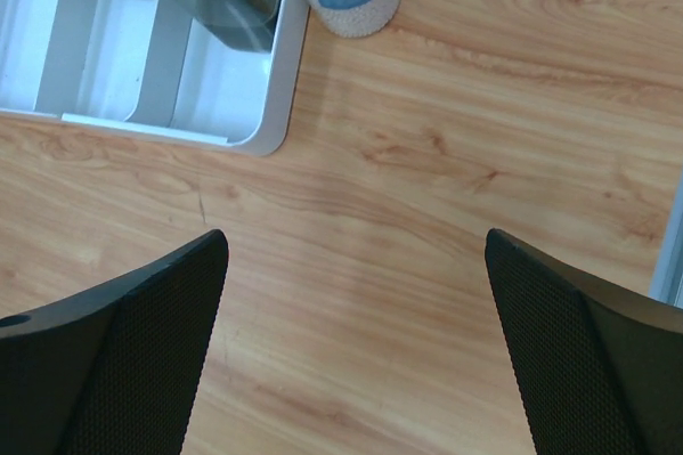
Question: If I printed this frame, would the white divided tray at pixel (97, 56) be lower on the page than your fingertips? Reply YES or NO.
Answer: NO

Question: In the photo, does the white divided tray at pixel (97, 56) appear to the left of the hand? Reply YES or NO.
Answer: YES

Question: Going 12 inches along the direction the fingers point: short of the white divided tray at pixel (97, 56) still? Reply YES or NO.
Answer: NO

